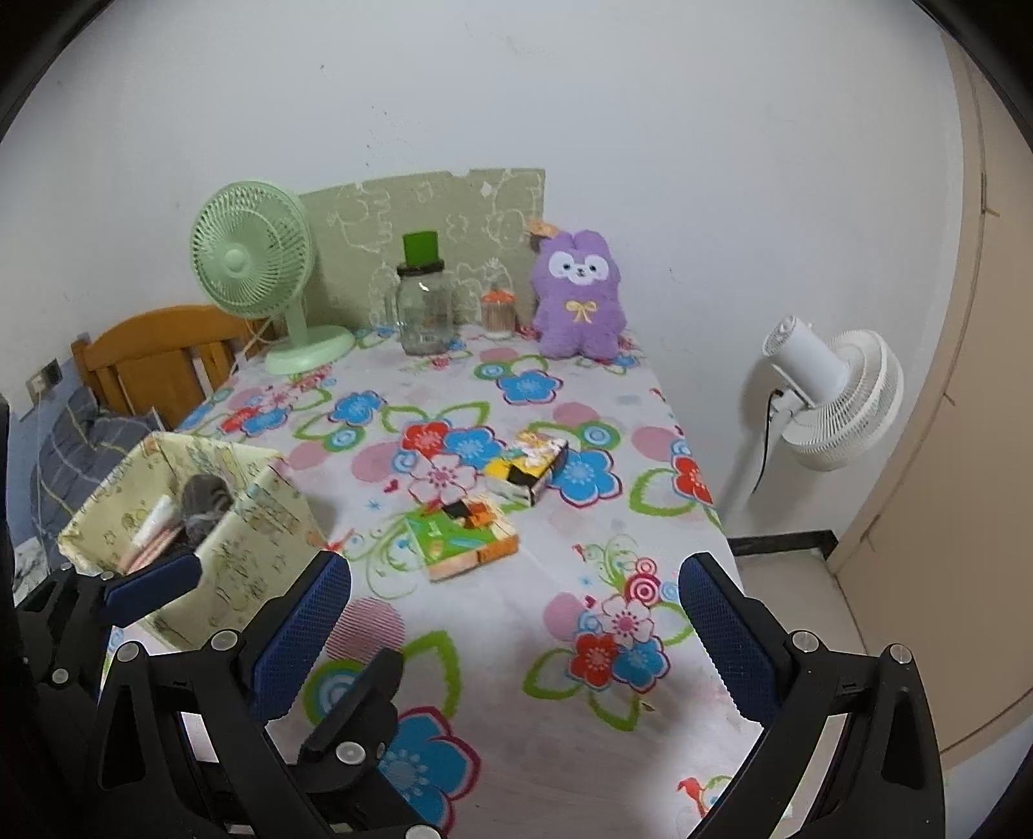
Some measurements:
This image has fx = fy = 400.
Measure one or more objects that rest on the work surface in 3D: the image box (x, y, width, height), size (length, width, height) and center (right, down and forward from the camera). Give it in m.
- green snack box: [405, 498, 113, 83]; [0.069, 0.052, 0.027]; [-0.041, 0.091, 0.287] m

